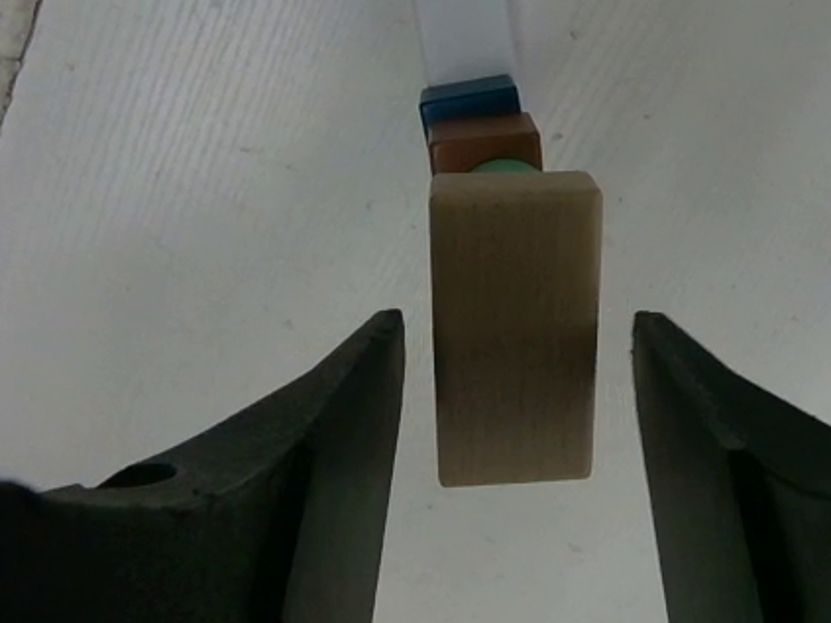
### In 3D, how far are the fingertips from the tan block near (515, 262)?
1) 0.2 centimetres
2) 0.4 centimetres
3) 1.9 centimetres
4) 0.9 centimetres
3

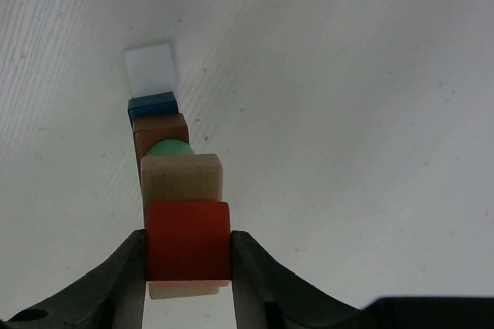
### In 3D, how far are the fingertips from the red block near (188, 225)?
0.7 centimetres.

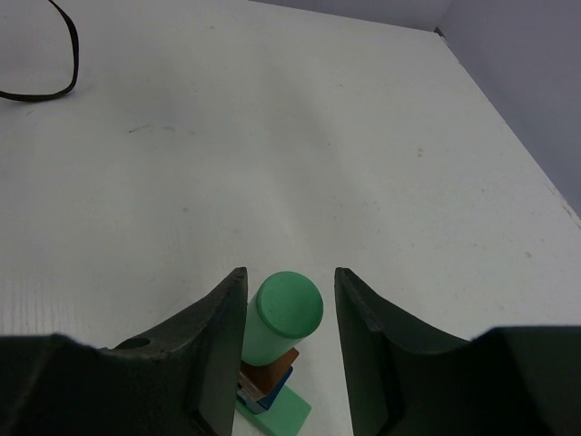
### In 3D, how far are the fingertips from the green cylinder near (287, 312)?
2.0 centimetres.

